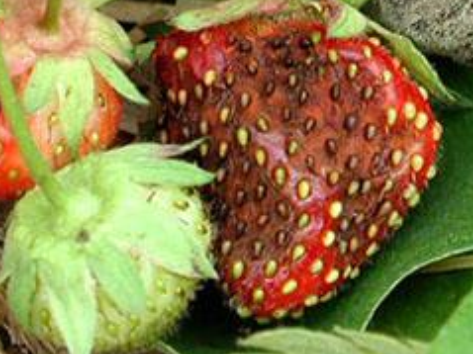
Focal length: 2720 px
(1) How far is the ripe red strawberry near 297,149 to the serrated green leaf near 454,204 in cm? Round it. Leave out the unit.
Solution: 2
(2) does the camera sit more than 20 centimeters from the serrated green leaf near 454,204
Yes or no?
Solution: yes
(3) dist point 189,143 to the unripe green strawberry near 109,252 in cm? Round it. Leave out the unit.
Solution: 3
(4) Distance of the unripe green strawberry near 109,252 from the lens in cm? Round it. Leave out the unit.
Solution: 29
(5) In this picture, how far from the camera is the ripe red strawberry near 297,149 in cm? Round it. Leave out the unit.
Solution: 31
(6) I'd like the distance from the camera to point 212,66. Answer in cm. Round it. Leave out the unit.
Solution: 31
